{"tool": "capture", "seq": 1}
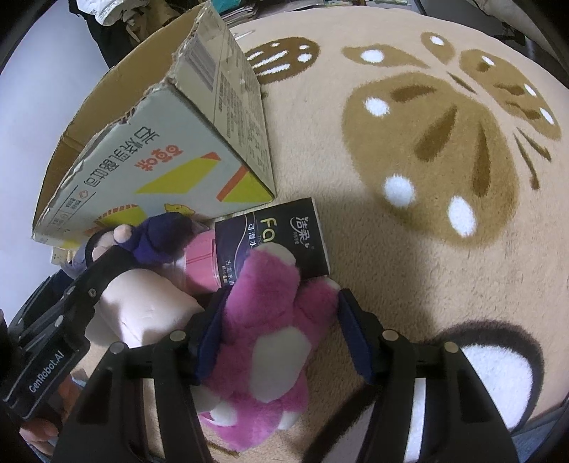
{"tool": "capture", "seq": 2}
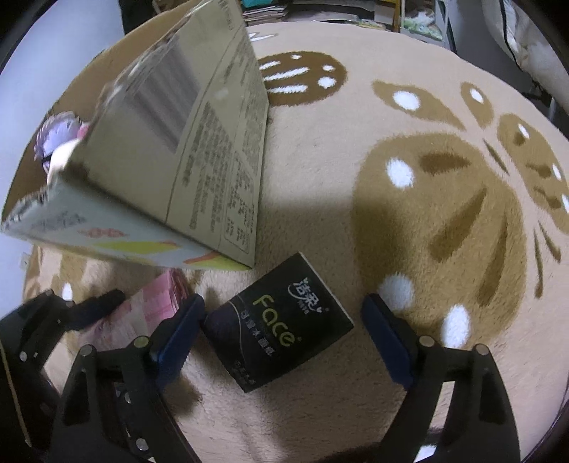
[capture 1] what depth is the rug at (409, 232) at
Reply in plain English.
The camera is separated from the rug at (409, 232) by 12.1 centimetres.
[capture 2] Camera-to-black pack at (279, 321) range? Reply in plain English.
From where the picture was taken, the black pack at (279, 321) is about 10.0 centimetres away.
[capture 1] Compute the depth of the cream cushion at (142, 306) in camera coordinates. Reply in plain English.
In camera coordinates, the cream cushion at (142, 306) has a depth of 9.8 centimetres.
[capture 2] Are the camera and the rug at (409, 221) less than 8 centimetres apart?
No.
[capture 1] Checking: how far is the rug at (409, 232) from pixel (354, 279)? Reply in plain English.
The distance separating the rug at (409, 232) and pixel (354, 279) is roughly 4.6 centimetres.
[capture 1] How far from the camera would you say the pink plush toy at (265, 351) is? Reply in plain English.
From the lens, the pink plush toy at (265, 351) is about 8.6 centimetres away.
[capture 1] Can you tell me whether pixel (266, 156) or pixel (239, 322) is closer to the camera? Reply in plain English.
Of pixel (266, 156) and pixel (239, 322), the shallower in depth is pixel (239, 322).
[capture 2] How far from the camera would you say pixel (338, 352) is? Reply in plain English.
The depth of pixel (338, 352) is 10.6 centimetres.
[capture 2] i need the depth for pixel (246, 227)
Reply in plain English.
Along the camera's viewing axis, pixel (246, 227) is 11.3 centimetres out.
